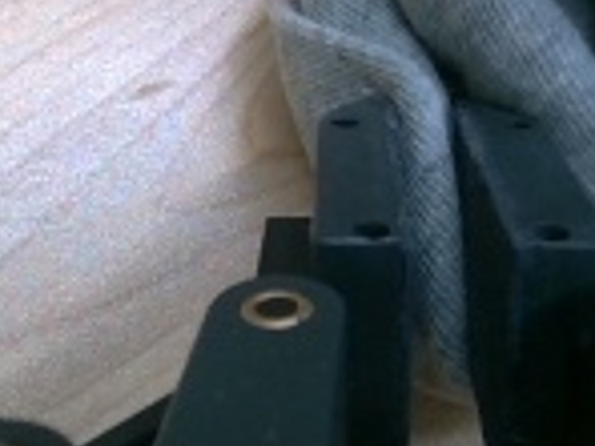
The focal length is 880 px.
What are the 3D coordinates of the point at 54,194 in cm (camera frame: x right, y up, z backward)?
(-3.0, 0.4, -11.0)

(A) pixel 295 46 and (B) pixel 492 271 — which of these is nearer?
(B) pixel 492 271

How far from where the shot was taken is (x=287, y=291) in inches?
2.74

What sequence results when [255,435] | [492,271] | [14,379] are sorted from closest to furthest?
[255,435], [492,271], [14,379]

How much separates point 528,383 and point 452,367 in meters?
0.014

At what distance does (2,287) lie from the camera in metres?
0.104

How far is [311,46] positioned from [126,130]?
3.2 cm

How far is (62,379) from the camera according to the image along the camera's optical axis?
0.101 meters

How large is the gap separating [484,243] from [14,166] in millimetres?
61

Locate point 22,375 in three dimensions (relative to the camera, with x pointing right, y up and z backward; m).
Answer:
(-0.030, -0.017, -0.100)

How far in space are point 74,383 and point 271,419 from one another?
5.1 cm

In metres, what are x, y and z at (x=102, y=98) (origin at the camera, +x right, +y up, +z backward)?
(-0.026, 0.017, -0.118)

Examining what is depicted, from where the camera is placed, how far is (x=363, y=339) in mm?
74

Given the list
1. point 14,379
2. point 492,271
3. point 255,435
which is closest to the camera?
point 255,435

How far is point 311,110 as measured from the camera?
10.1cm

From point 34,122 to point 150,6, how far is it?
26mm

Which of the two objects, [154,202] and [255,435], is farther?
[154,202]

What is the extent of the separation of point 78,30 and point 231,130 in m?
0.026

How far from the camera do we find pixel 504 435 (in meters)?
0.077

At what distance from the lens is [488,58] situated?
88 mm

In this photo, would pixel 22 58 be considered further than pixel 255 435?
Yes

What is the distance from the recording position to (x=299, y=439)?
5.5cm

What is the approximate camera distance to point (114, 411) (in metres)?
0.102
